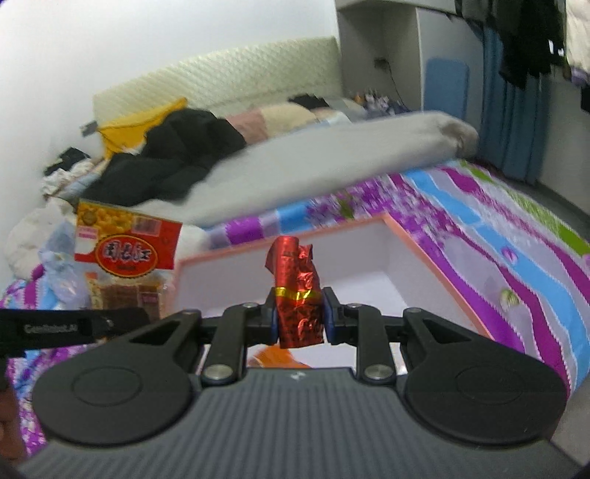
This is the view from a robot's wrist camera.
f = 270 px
<question>What is the maximum extent of the red foil snack packet seen at column 297, row 294, in centimeters? Reply in plain English.</question>
<answer>The estimate for the length of the red foil snack packet seen at column 297, row 294 is 5.1cm.</answer>
<question>Looking at this photo, what's the depth of the orange packet seen at column 276, row 359, in centimeters? Reply in plain English.</question>
<answer>The picture puts the orange packet seen at column 276, row 359 at a depth of 32.2cm.</answer>
<question>The red foil snack packet seen at column 297, row 294 and the purple patterned bedspread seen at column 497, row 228: which is further from the camera? Reply in plain English.</question>
<answer>Comparing the red foil snack packet seen at column 297, row 294 with the purple patterned bedspread, the object at greater depth is the purple patterned bedspread.</answer>
